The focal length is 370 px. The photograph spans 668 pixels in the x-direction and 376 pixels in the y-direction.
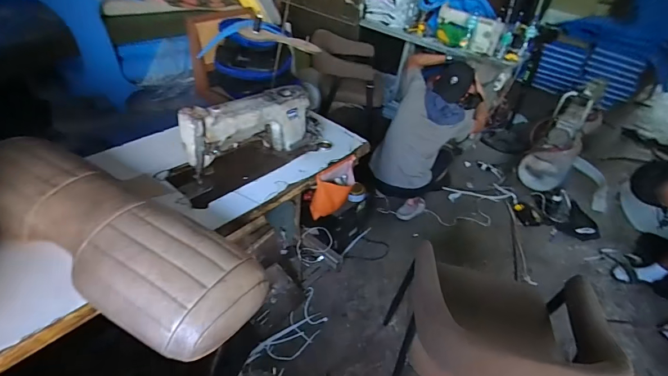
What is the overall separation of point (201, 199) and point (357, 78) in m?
1.546

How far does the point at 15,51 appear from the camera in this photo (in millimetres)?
2009

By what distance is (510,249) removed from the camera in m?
2.129

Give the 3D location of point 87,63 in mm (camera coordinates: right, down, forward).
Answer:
(-1346, -680, 2000)

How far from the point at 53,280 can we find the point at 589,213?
8.843 feet

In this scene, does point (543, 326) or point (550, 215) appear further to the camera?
point (550, 215)

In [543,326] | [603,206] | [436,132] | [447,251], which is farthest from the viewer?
[603,206]

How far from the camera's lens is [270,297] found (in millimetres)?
1604

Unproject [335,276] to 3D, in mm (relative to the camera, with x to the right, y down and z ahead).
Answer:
(7, 452, 1880)

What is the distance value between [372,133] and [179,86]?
52.68 inches

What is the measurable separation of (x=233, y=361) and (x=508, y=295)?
1000mm

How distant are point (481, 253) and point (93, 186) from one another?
1752mm

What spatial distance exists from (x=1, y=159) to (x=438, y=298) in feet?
4.025

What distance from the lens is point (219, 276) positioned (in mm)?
730

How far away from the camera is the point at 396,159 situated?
1955mm

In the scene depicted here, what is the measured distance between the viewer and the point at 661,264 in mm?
1867

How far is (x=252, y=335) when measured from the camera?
1478 millimetres

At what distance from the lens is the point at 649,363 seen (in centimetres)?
162.6

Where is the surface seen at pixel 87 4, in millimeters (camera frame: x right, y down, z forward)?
(-1323, -982, 1966)

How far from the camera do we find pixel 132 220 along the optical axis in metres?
0.801

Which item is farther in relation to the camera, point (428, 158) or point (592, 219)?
point (592, 219)

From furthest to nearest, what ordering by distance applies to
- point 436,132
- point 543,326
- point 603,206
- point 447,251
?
point 603,206, point 447,251, point 436,132, point 543,326

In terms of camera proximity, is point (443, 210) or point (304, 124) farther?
point (443, 210)
